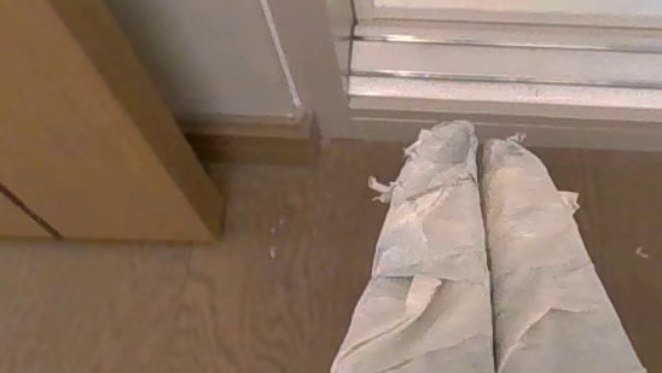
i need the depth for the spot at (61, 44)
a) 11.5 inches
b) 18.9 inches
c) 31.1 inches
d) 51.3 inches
b
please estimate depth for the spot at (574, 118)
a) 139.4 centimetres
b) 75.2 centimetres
b
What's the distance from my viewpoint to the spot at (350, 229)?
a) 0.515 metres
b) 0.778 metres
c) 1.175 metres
b
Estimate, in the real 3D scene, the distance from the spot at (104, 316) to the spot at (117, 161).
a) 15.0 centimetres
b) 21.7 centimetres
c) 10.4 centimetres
b
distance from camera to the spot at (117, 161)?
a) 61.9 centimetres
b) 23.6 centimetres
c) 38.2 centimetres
a
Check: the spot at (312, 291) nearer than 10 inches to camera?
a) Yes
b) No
b
